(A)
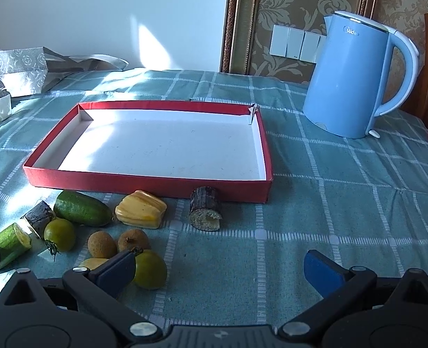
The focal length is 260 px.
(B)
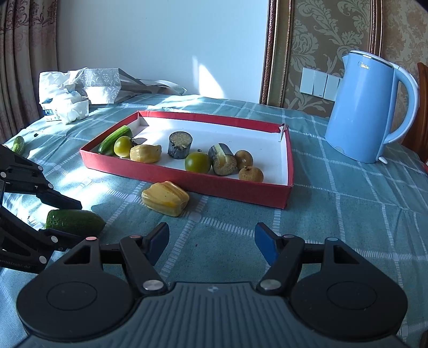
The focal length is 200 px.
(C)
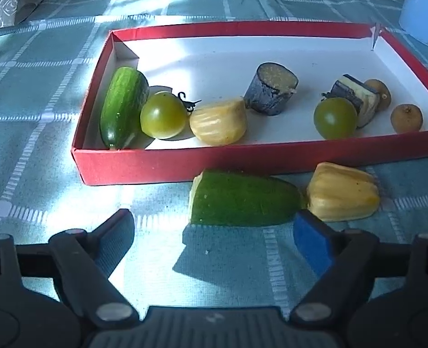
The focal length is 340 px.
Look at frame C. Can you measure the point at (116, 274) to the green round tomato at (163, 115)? around 4.5 inches
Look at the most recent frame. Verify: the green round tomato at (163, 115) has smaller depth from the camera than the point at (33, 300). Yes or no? no
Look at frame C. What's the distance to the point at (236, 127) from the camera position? around 9.3 inches
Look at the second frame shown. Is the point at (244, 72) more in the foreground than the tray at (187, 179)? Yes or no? no
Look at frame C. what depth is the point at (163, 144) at around 9.9 inches
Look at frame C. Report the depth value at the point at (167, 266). around 7.5 inches
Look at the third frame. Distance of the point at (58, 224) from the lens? around 8.0 inches
